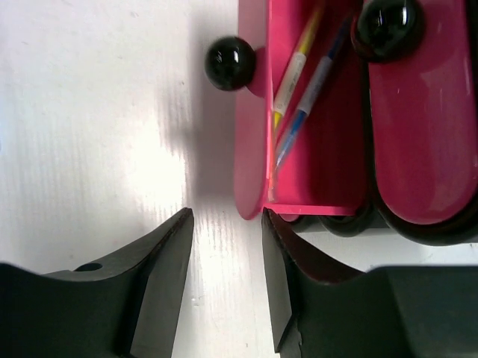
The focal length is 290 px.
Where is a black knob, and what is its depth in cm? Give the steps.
Position in the image: (229, 63)
Edges: (230, 36), (230, 90)
Apparent size = 90 - 36 = 54 px
Real size ≈ 2.9 cm
Distance from the camera = focal length · real size / apparent size = 290 · 2.9 / 54 = 15.6 cm
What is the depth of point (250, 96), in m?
0.168
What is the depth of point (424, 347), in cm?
2.9
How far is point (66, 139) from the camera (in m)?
0.220
